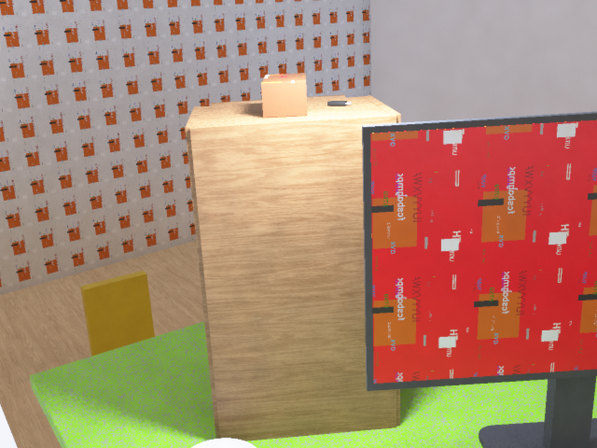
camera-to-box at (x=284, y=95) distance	89.8 cm
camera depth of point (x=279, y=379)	98.1 cm
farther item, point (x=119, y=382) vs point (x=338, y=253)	point (x=119, y=382)
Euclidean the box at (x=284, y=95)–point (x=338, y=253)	23.0 cm
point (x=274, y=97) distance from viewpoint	89.9 cm
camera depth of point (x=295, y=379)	98.3 cm
